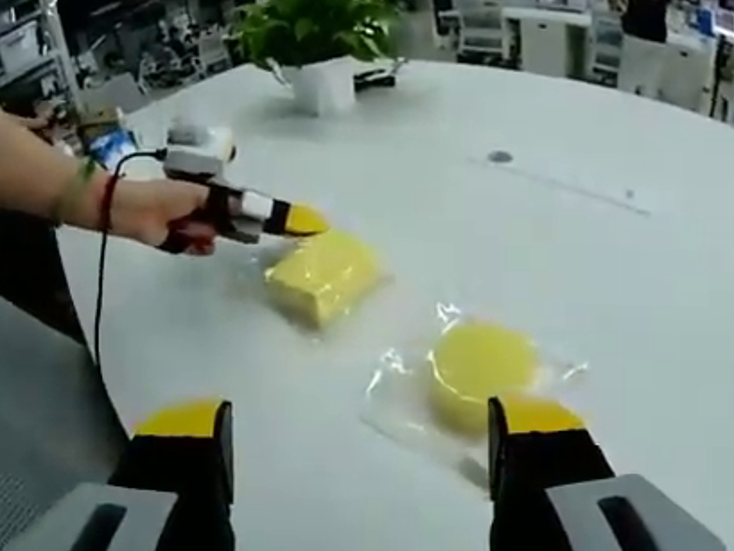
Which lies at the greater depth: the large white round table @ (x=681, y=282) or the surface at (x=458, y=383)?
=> The large white round table @ (x=681, y=282).
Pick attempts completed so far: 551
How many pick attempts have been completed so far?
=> 551 attempts
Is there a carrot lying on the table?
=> No, there isn't.
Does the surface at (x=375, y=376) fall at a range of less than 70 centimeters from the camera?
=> Yes.
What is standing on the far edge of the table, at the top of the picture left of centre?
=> A potted green plant
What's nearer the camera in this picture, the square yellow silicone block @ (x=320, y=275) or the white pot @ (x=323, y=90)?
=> The square yellow silicone block.
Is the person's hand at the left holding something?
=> Yes, it is.
